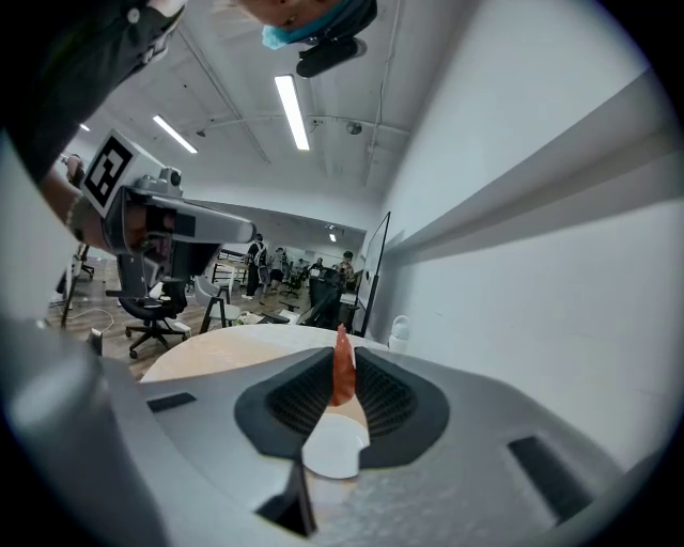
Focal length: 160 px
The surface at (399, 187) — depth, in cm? About 179.4 centimetres
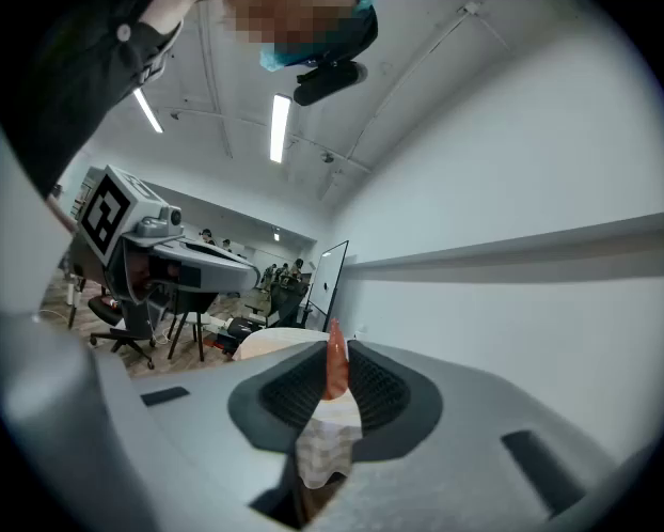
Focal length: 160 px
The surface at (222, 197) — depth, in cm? About 301.6 centimetres
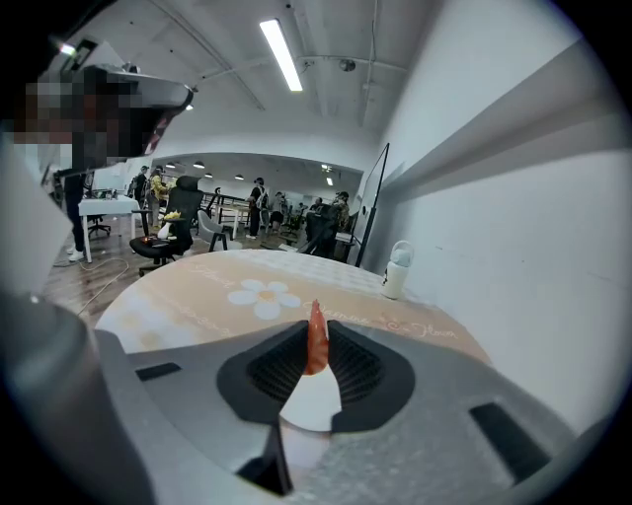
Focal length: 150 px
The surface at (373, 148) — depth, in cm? About 258.4 centimetres
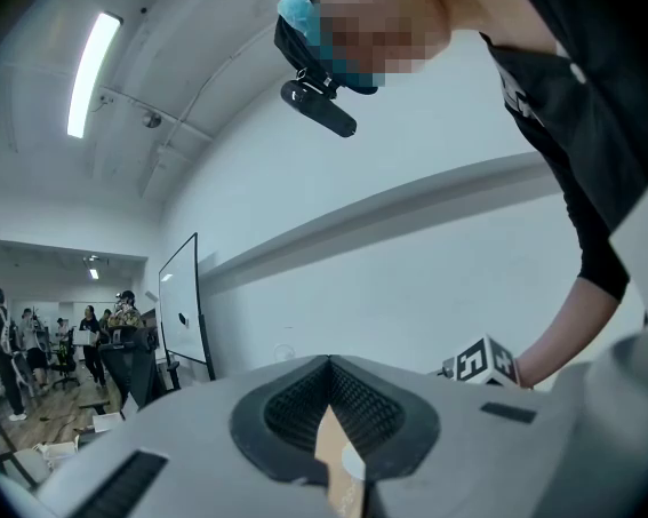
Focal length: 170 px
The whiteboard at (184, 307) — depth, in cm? About 103.7 centimetres
